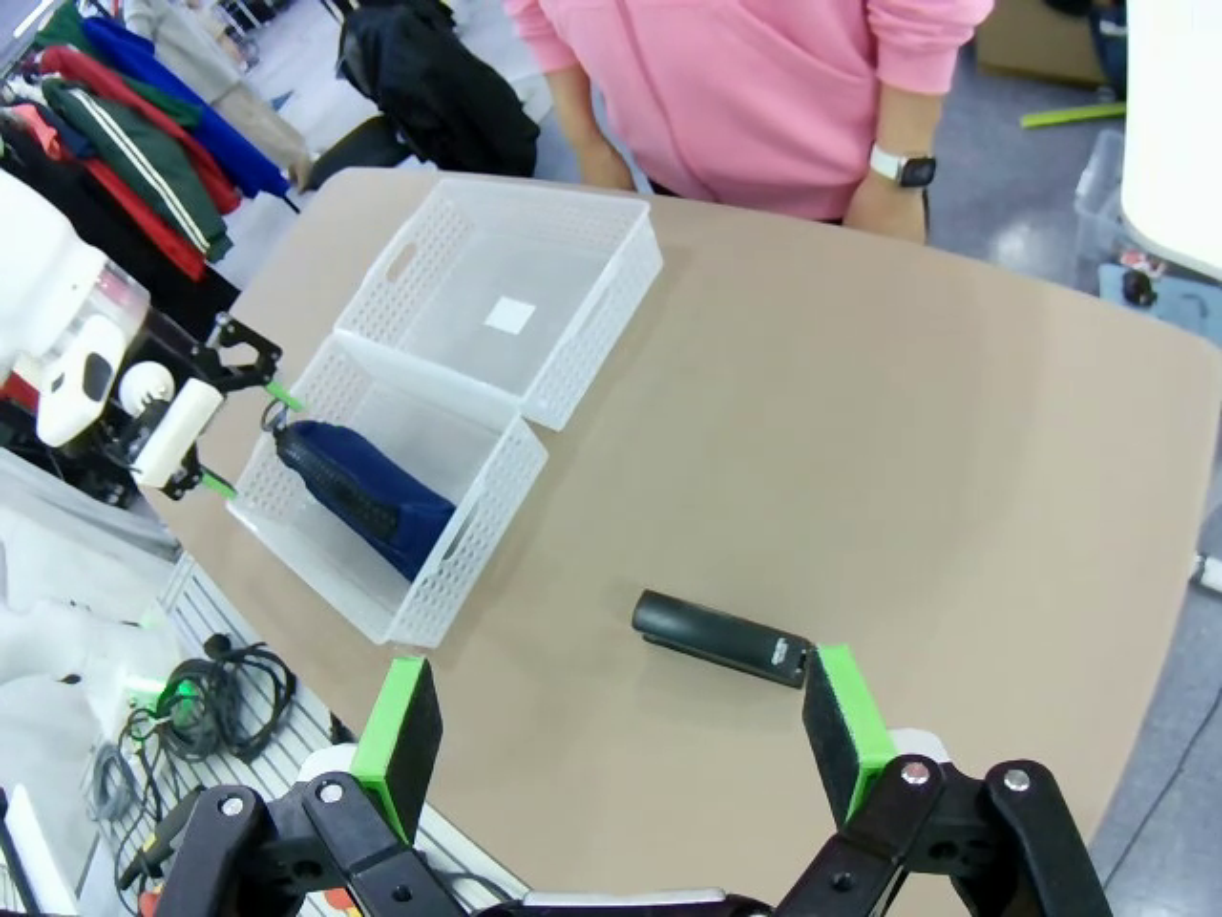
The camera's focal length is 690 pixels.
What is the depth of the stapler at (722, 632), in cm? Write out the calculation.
Physical size: about 3.2 cm
Edges: (713, 661), (728, 614)
Size in the image = sqrt((728 - 713)^2 + (661 - 614)^2) = 49 px
Depth = focal length * physical size / size in the image = 690 * 3.2 / 49 = 45.1 cm
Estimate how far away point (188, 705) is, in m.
0.809
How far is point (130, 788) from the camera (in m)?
0.797
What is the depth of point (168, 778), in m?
0.773
